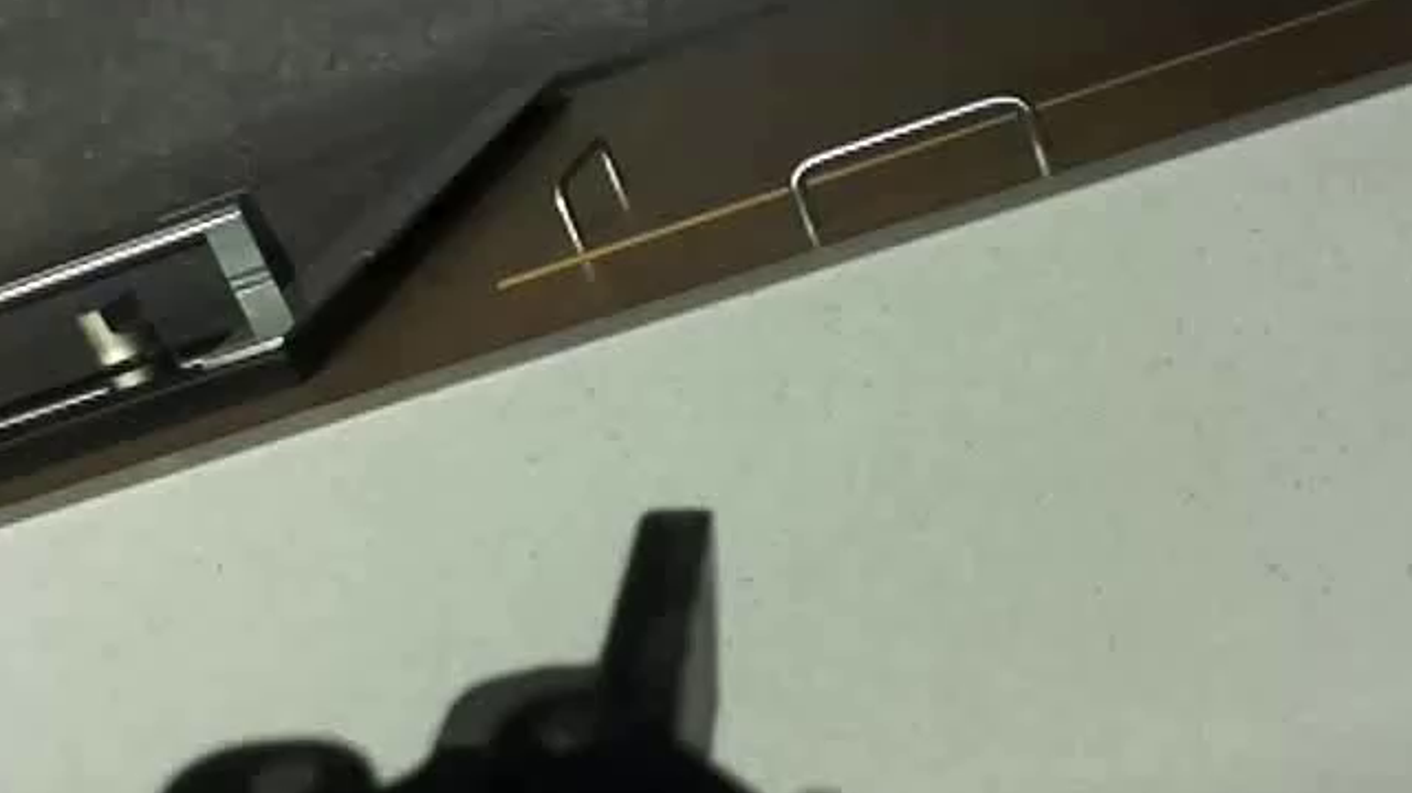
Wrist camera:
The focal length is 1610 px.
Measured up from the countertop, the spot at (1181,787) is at 0.0 centimeters.
